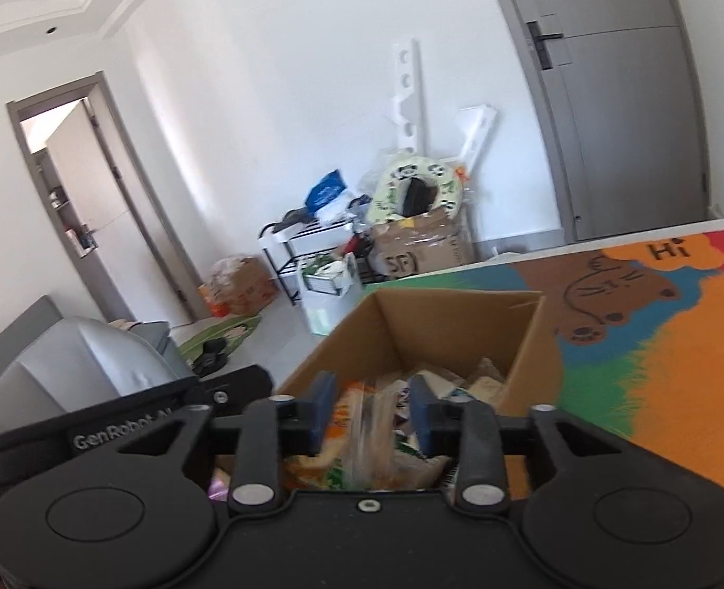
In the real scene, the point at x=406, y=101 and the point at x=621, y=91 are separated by 100 centimetres, point to point.
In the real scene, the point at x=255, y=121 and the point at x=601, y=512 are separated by 229 centimetres, point to point.
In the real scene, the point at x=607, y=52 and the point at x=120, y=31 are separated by 294 centimetres, point to point.
